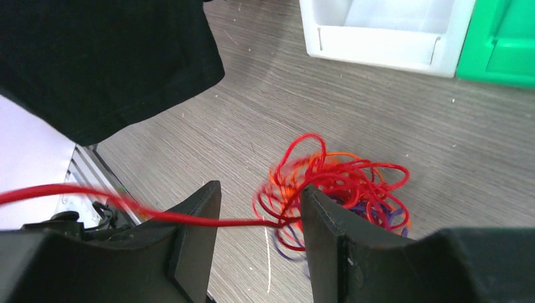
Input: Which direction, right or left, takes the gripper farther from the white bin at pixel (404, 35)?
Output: Left
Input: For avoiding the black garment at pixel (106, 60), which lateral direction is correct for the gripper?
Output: Right
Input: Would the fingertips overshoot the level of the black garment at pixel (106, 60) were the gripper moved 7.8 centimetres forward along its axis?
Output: No
